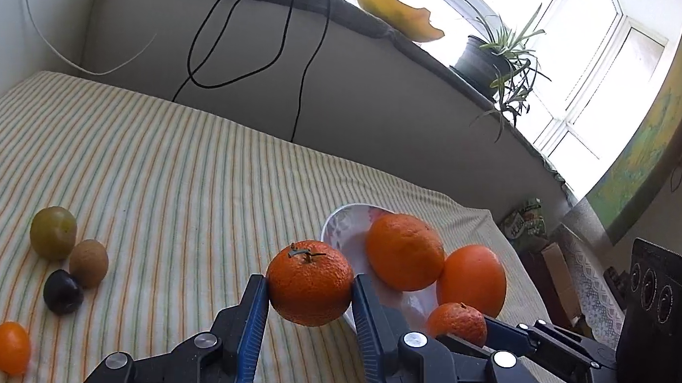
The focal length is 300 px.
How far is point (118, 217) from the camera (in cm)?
18.2
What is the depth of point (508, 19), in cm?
109.0
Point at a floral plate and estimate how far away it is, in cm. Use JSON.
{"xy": [336, 223], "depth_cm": 25.0}
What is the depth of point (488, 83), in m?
0.543
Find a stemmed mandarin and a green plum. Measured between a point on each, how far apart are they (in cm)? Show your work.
Stemmed mandarin: at (309, 283), depth ≈ 11.0 cm
Green plum: at (53, 239), depth ≈ 12.7 cm
Difference in the image plane ≈ 14.8 cm
Depth difference = 12.7 - 11.0 = 1.7 cm
Distance = √(difference in the image plane² + depth difference²) = √(14.8² + 1.7²) = 14.9 cm
